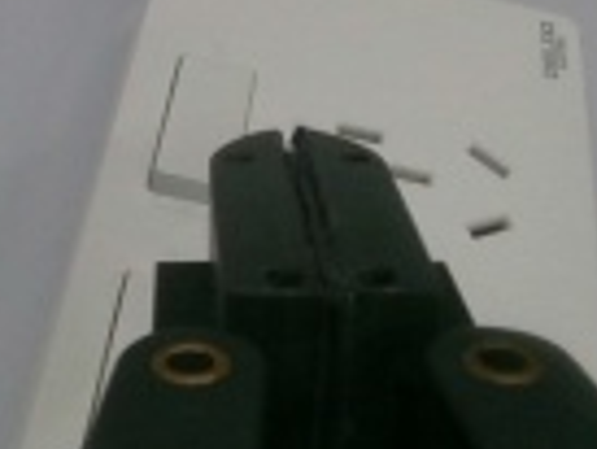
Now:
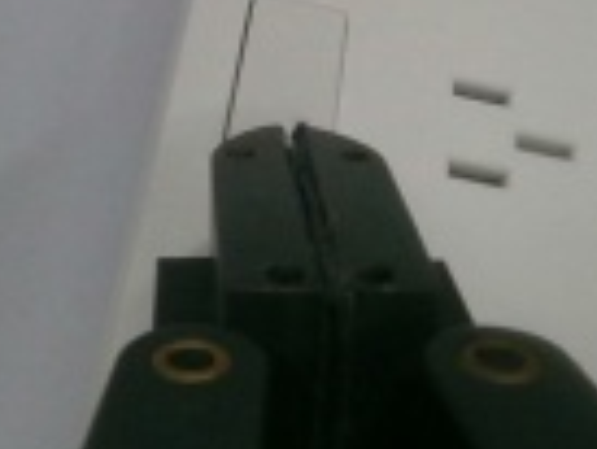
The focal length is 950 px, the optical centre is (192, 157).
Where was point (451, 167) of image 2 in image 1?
hidden
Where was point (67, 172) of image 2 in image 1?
[30, 200]
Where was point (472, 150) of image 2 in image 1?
hidden
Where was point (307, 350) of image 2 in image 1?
on the gripper
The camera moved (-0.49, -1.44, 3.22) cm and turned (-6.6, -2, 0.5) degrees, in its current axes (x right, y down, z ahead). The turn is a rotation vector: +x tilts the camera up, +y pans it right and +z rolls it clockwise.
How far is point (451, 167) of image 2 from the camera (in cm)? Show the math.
Same point in image 1: hidden, so can't triangulate
Estimated depth ≈ 12.6 cm
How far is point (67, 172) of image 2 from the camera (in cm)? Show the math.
Same point in image 1: (30, 200)
Lens distortion: small
Corrected for the turn = (30, 200) rotated by (6.6, 2, -0.5) degrees = (64, 92)
Shift in y = 92 − 172 = -80 px
Pixels from centre = 92 − 157 = -65 px
Depth = (focal length × move down − pixels from centre × move ahead) / shift = (950 × (-1.44) − (-65) × 3.22) / (-80) = (-1368 − (-209.3)) / (-80) = -1158.7 / (-80) = 14.5 cm
